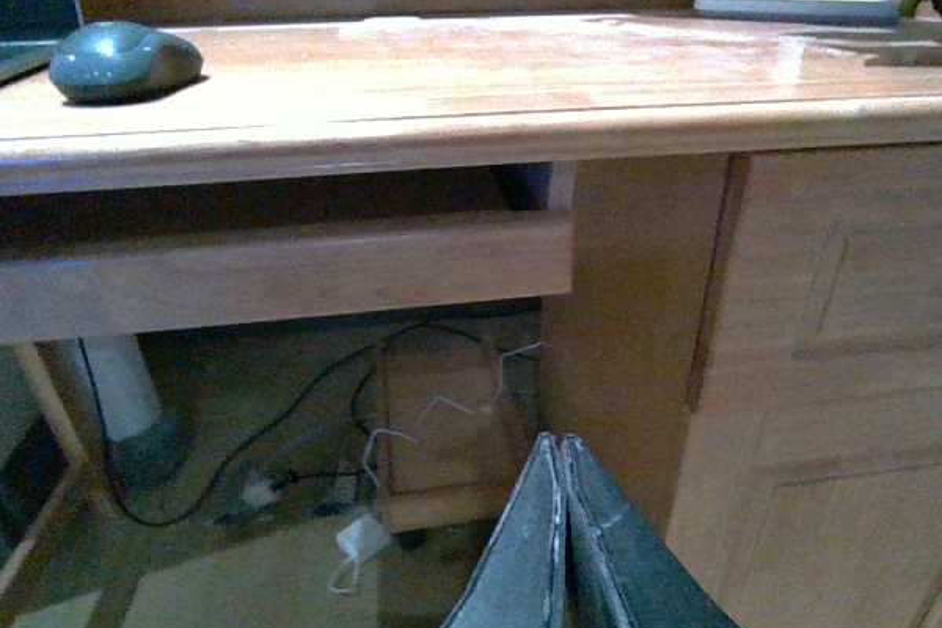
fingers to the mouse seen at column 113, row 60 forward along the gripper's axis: 11.7 inches
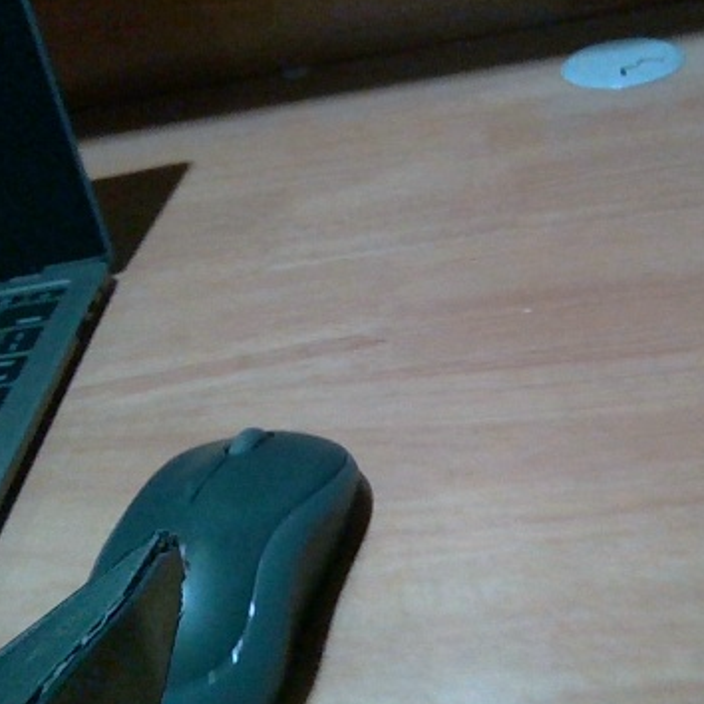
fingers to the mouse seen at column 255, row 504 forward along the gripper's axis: 3.2 inches
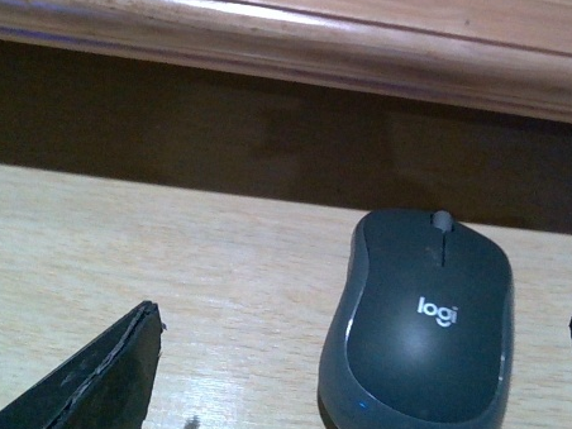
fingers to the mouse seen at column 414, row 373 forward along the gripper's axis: 0.7 inches
